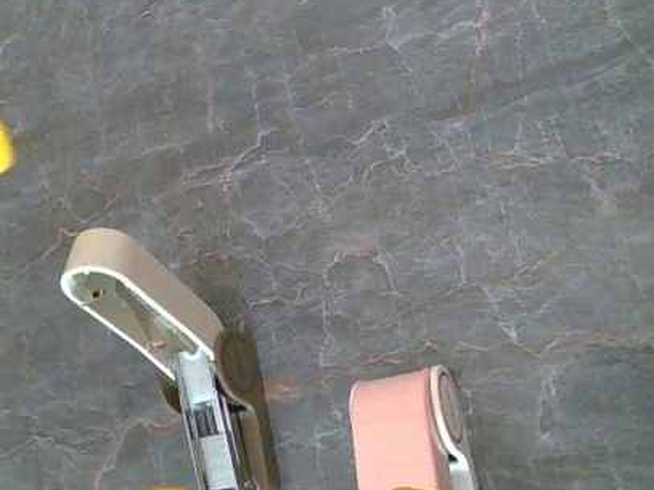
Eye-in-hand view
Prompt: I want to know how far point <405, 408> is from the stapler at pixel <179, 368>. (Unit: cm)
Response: 8.4 centimetres

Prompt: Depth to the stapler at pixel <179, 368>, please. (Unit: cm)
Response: 21.2 centimetres

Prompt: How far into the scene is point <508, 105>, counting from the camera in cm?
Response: 20.7 centimetres

